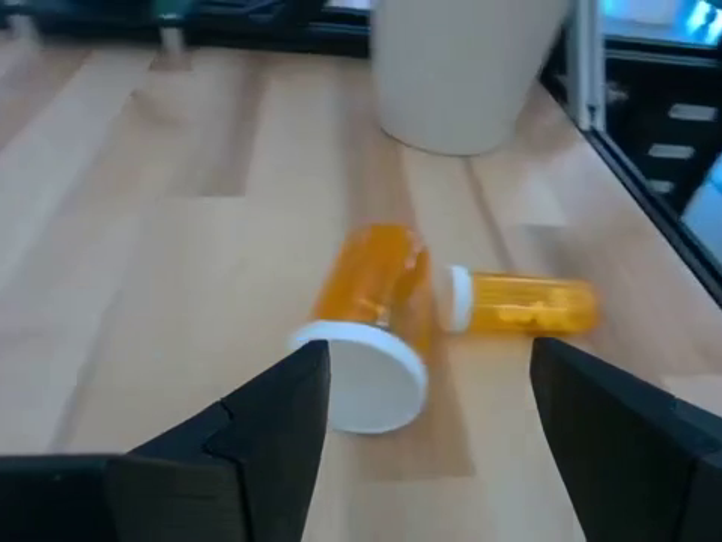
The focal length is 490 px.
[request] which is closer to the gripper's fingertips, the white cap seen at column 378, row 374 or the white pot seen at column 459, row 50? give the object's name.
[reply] the white cap
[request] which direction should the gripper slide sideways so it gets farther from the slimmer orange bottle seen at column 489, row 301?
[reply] left
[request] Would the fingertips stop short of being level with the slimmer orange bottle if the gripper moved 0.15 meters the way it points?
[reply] no
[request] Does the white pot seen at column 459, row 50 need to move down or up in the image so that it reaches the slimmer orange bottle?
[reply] down
